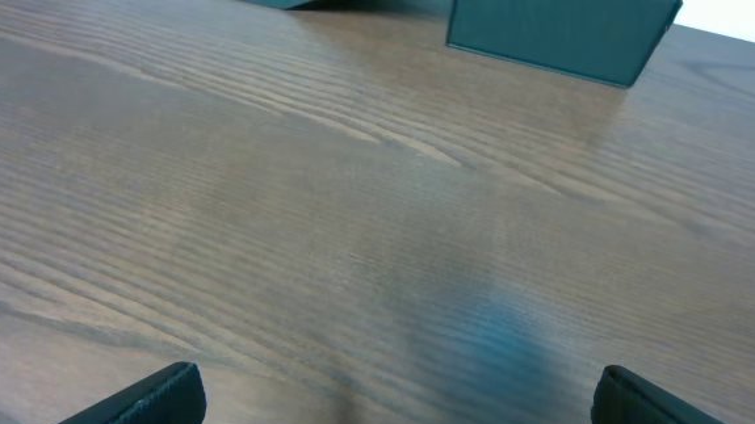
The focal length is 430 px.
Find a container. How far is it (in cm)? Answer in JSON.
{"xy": [558, 32], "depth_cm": 37.8}
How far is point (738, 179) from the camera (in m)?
0.335
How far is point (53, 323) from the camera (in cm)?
20.9
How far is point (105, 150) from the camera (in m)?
0.282
